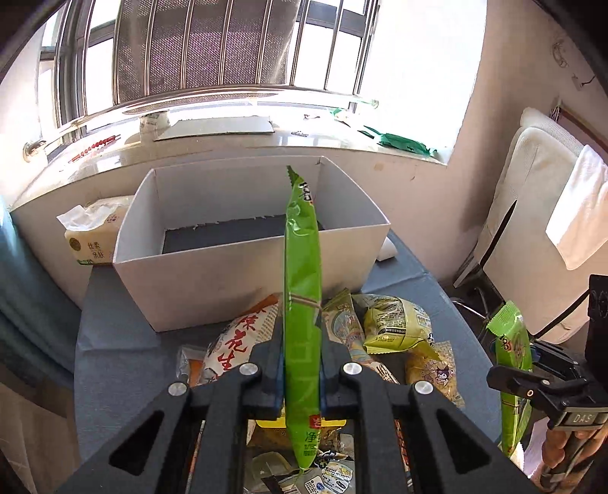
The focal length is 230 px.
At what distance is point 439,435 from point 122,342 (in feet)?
1.050

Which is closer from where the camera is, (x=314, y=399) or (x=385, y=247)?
(x=314, y=399)

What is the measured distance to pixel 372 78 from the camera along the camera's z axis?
72.8cm

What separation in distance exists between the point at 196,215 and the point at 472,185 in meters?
0.935

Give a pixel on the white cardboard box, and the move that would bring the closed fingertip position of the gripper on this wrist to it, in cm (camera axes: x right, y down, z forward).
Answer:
(212, 281), offset (-8.5, -1.7, 8.8)

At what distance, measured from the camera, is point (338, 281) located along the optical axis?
0.991ft

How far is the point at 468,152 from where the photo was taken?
56.1 centimetres

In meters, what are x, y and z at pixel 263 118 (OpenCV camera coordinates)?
(-0.103, -0.412, 0.567)

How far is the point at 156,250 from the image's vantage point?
298 mm

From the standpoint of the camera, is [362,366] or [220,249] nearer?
[362,366]

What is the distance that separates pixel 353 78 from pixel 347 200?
766 mm

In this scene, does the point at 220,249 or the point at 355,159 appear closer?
the point at 220,249

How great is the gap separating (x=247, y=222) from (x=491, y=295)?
60.19 inches

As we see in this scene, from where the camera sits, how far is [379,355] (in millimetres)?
262

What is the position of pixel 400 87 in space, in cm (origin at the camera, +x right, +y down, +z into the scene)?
(37.3, -65.1, 62.3)

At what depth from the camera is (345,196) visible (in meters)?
0.340

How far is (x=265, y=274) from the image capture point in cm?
23.9

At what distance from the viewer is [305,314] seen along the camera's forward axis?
0.334 ft
